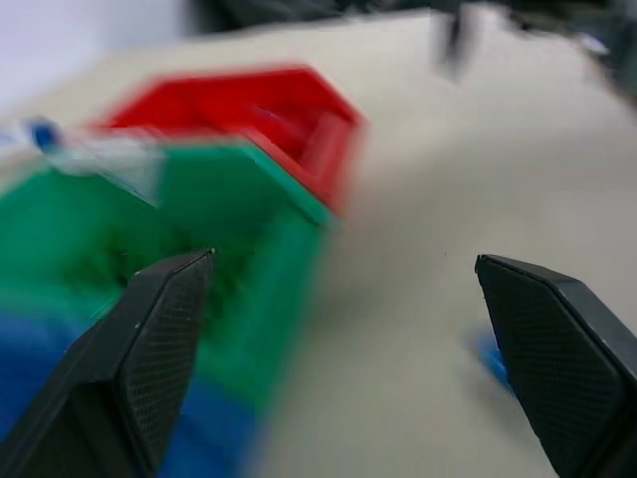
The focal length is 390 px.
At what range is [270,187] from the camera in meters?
0.219

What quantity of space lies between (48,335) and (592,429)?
0.178 m

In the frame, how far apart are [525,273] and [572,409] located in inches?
1.09

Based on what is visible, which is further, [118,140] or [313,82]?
[313,82]

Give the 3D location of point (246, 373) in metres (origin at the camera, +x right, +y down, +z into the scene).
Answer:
(-0.028, 0.053, 0.154)

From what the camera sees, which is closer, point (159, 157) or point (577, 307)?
point (577, 307)

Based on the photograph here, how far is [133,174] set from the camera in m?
0.243

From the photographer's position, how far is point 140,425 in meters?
0.061

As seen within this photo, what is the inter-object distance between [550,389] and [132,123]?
13.81 inches

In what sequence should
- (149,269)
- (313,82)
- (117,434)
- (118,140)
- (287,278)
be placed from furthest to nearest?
(313,82) > (118,140) > (287,278) > (149,269) > (117,434)

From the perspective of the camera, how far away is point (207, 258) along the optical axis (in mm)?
97

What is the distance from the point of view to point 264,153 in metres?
0.215

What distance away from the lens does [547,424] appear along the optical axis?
0.236 ft

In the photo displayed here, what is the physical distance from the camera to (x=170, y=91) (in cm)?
36.1

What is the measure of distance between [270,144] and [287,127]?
0.119 meters

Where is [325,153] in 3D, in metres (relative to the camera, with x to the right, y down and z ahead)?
(0.006, -0.058, 0.257)

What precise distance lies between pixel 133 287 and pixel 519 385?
3.18 inches

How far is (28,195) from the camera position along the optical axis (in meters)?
0.238

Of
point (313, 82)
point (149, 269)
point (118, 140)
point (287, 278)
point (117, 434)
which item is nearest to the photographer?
point (117, 434)

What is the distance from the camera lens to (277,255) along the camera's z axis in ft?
0.635

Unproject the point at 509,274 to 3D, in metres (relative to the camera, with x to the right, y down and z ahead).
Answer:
(0.044, 0.008, 0.087)

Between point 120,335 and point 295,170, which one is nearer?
point 120,335

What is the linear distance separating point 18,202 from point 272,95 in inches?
8.22
